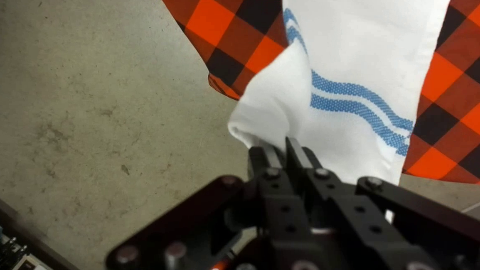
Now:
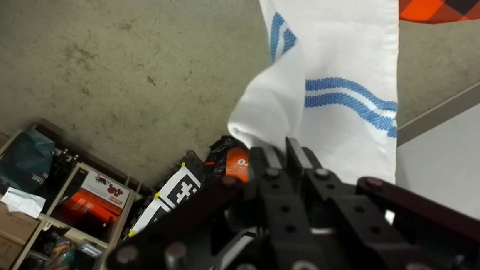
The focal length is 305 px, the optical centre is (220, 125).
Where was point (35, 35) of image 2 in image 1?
[8, 111]
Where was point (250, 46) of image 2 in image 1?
[234, 145]
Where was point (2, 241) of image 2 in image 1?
out of view
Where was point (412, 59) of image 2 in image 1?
[401, 177]
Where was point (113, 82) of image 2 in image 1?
[83, 166]
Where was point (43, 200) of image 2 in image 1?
out of view
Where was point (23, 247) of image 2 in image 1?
out of view
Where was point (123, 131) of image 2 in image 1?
[86, 221]
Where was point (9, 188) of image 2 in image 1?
out of view
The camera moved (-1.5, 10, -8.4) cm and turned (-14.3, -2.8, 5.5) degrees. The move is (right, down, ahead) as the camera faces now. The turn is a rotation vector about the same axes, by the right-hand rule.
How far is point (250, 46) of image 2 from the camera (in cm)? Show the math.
In image 1: (234, 145)
Lens distortion: small
With the camera's turn undone = (234, 145) rotated by (14.3, 2.8, -5.5) degrees = (248, 66)
Shift in y = 66 - 46 = 20 px
Pixels from centre = 66 - 125 = -59 px
Depth = (focal length * move down - pixels from centre * move ahead) / shift = (305 * 10 - (-59) * (-8.4)) / 20 = (3050 - 495.6) / 20 = 2554.4 / 20 = 127.7 cm
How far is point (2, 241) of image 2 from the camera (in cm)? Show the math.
In image 1: out of view, so can't triangulate
Estimated depth: about 130.7 cm
